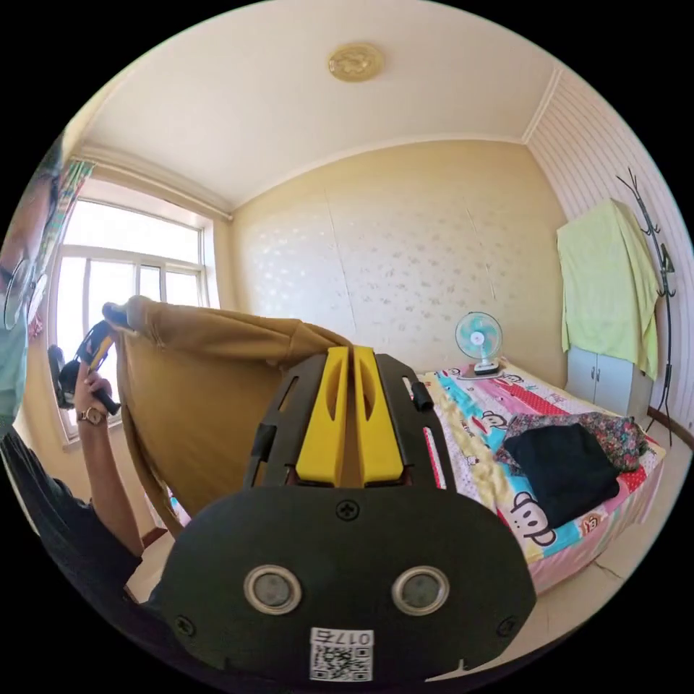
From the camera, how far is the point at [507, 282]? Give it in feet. 4.3
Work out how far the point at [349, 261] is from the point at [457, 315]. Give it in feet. 3.3
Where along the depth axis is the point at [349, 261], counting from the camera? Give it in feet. 5.3
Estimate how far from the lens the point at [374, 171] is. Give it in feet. 4.6
